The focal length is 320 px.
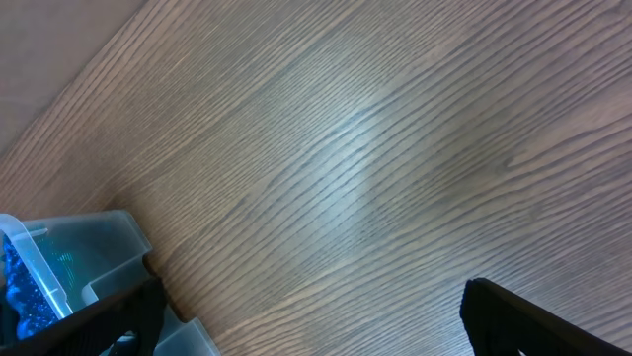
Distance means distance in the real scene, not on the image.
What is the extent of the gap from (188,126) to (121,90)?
10.3cm

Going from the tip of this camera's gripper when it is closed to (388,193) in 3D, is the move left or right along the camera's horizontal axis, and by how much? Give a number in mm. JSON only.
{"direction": "right", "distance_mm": 79}

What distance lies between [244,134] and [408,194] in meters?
0.190

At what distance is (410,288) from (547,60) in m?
0.254

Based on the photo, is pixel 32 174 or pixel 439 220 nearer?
pixel 439 220

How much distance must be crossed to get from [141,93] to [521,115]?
41.8 centimetres

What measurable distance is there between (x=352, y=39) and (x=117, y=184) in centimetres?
34.1

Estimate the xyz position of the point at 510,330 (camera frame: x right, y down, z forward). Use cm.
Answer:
(4.5, 3.6, 7.3)

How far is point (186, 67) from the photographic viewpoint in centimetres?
37.2

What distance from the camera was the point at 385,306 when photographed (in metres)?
0.346

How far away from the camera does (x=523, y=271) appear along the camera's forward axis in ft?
1.020

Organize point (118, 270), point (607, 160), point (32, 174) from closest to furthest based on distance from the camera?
point (607, 160) < point (118, 270) < point (32, 174)

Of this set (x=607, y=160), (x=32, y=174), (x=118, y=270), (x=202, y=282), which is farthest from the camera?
(x=32, y=174)

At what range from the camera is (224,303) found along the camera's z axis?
392 mm

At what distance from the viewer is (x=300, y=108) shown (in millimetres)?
345

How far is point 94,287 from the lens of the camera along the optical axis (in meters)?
0.318

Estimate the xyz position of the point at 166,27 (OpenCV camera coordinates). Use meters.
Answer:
(-0.172, -0.175, 0.373)

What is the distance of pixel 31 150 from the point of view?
0.440m

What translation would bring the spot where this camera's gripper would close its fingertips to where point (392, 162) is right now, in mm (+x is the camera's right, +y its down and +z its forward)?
(82, -49, 234)

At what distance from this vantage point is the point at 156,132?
1.280 ft

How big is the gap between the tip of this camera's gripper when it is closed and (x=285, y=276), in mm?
288

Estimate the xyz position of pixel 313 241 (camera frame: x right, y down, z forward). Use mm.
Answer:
(0, 72, 357)

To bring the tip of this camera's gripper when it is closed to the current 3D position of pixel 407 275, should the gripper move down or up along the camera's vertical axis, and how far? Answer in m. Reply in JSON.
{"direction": "down", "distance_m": 0.069}

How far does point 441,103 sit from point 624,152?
162 mm

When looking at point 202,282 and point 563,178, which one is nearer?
point 563,178

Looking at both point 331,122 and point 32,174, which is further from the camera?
point 32,174

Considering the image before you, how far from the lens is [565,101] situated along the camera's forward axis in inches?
11.36
